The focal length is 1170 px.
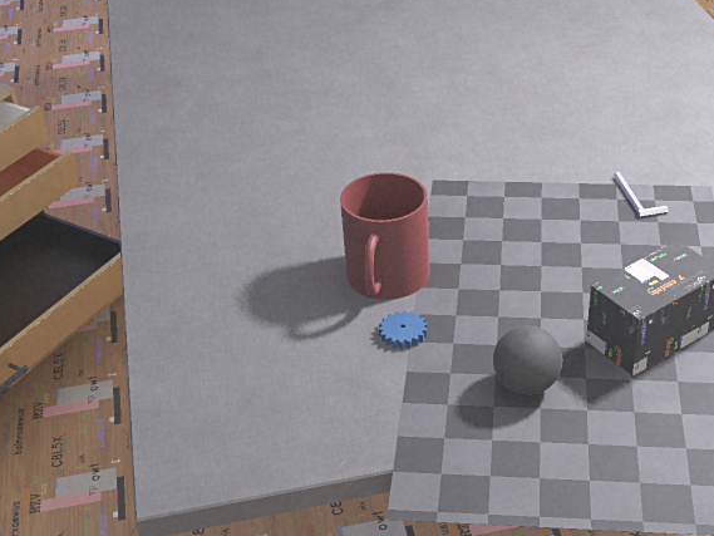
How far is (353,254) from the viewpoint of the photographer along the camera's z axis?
1.243 metres

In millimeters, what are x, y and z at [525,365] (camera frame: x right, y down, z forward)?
(157, 91, 1088)

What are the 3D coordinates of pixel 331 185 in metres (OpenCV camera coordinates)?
(-0.031, -0.101, 1.441)

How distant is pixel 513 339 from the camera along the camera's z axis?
1.101m

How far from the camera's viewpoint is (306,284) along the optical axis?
1290 mm

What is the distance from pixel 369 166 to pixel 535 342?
1.475 feet

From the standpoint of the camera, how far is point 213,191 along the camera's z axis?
1445 mm

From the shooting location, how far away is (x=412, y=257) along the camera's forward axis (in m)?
1.236

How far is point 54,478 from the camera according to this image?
200.5 centimetres

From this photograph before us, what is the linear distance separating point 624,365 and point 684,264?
0.391 ft

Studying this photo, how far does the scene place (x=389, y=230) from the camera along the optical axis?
3.948ft

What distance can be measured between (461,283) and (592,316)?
0.170 m

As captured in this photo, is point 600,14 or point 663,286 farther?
point 600,14

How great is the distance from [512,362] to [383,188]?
280 mm

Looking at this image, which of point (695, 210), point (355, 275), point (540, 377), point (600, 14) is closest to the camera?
point (540, 377)

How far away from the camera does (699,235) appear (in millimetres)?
1315

